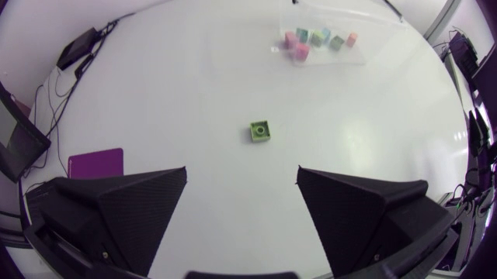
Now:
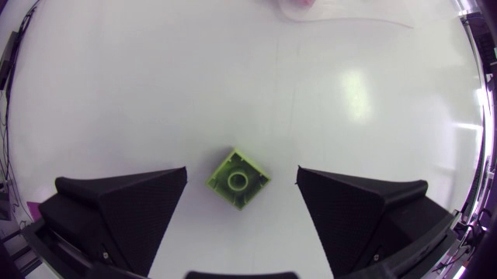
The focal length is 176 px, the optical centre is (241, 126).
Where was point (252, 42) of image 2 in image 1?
[283, 73]
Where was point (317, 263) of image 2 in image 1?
hidden
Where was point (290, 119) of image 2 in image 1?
[297, 99]
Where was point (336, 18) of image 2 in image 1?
[316, 65]
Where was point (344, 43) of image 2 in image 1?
[319, 74]
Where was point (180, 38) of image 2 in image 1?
[255, 69]
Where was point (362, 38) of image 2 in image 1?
[328, 72]
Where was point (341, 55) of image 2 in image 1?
[317, 79]
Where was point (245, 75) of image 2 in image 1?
[280, 84]
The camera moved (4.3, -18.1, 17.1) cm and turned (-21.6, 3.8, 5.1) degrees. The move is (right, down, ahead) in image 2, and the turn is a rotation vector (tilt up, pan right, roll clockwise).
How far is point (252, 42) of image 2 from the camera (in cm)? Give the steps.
In image 1: (283, 73)
Lens distortion: too large to triangulate
Estimated depth ~ 13.0 cm
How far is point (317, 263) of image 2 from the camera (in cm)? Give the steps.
In image 1: hidden, so can't triangulate
Estimated depth ~ 13.7 cm
